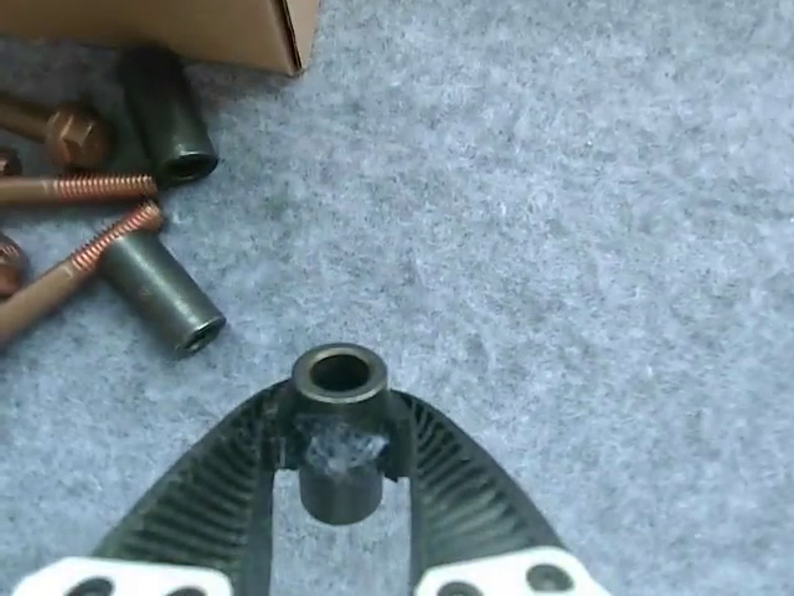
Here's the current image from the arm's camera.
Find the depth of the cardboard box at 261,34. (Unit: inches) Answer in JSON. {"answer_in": 5.8}
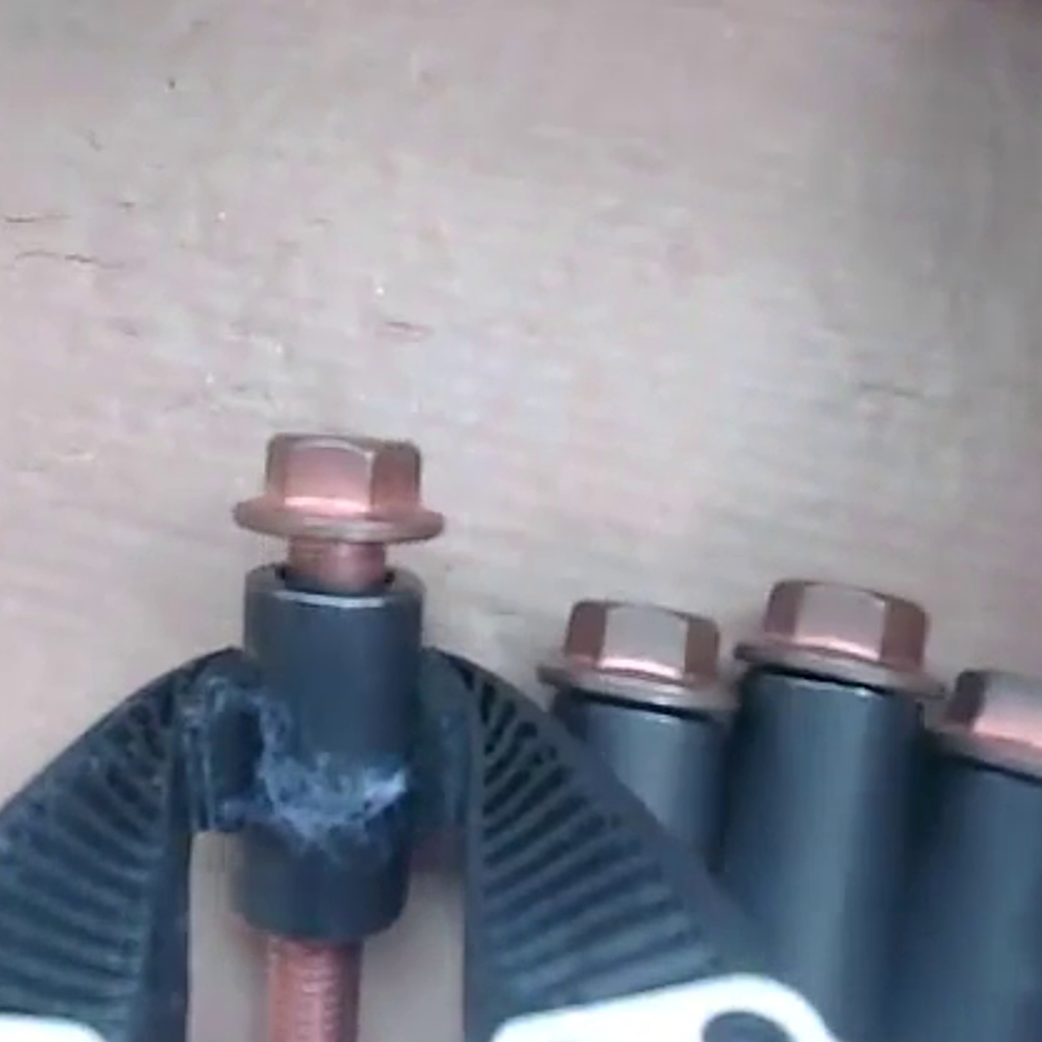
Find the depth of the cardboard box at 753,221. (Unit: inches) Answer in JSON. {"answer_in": 6.0}
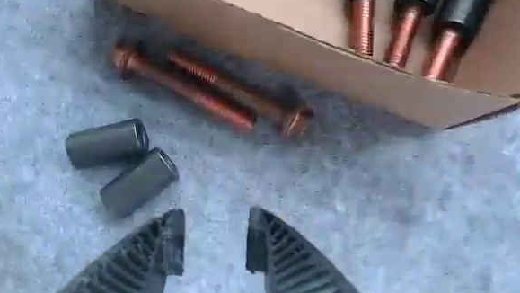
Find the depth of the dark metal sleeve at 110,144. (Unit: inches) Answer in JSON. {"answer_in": 7.5}
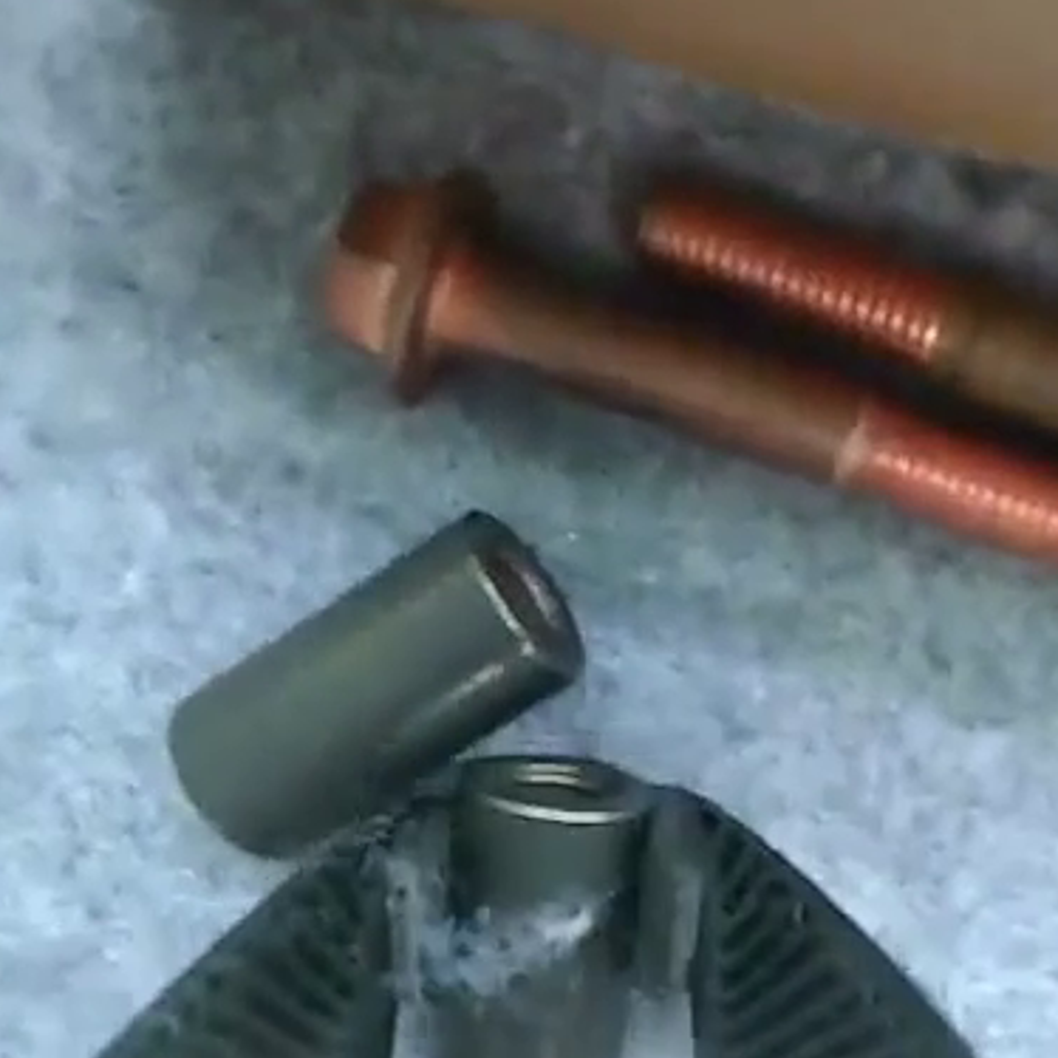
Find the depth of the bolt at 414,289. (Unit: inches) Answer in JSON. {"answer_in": 3.9}
